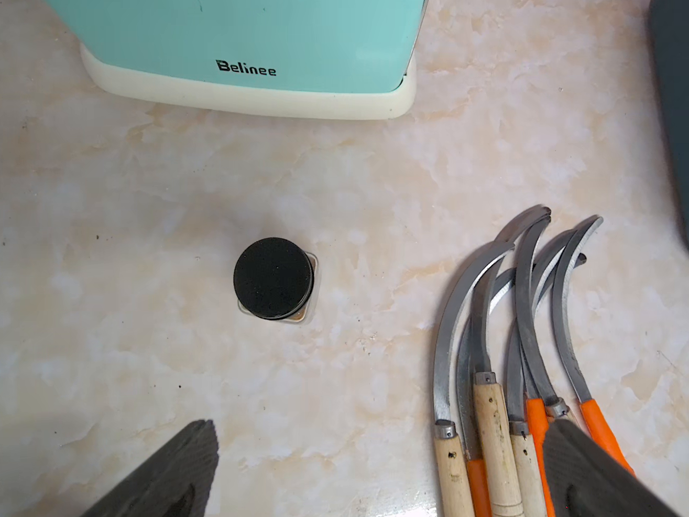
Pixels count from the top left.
Question: I want to know how far the spot at pixel x=68, y=429 is from the spot at pixel x=371, y=306. Measure in cm. Leave out the unit.
Answer: 23.2

Question: So how far is the spot at pixel x=356, y=476 from the spot at pixel x=383, y=206? Measure in cm. Leave out the unit.
Answer: 20.7

Question: Under 10 cm from the camera, the spot at pixel x=356, y=476? Return a boolean.
Answer: false

Question: Taking 20 cm as the threshold, is the spot at pixel x=149, y=258 beyond it from the camera? Return a boolean.
Answer: true

Question: Estimate, in the real 3D scene, the distance from the spot at pixel x=80, y=90 to the spot at pixel x=544, y=257. Measure in cm. Leave out the unit.
Answer: 43.2

Question: How far off is the spot at pixel x=80, y=90 from whoever took this picture? Measure in cm. Leave out the unit.
Answer: 31.7

